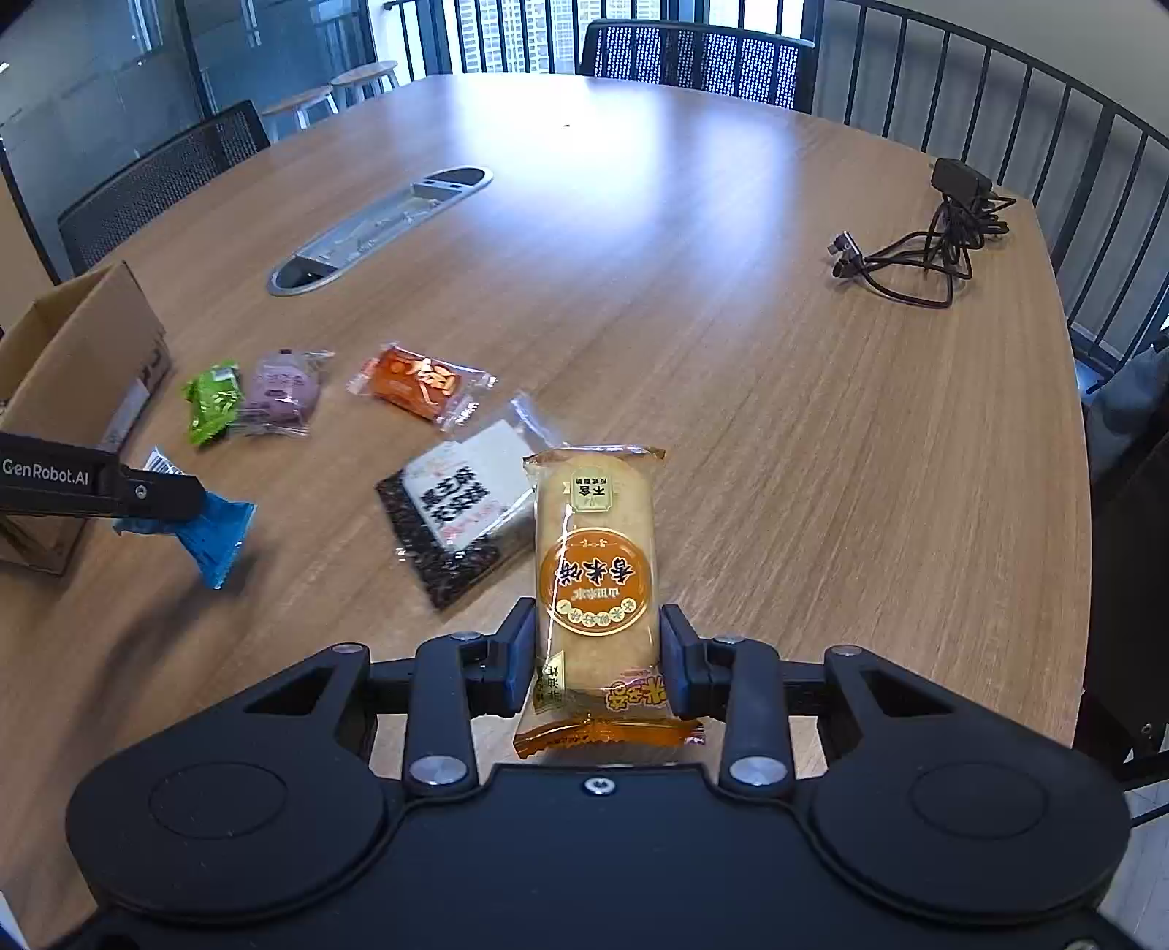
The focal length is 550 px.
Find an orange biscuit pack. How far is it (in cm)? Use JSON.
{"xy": [436, 390], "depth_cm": 27.1}
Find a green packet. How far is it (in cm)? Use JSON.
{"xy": [212, 394], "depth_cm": 27.4}
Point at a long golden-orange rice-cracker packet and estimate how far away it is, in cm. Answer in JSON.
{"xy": [598, 688], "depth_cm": 12.3}
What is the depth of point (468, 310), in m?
0.34
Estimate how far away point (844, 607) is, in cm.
21.0
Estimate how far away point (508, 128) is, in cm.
58.5
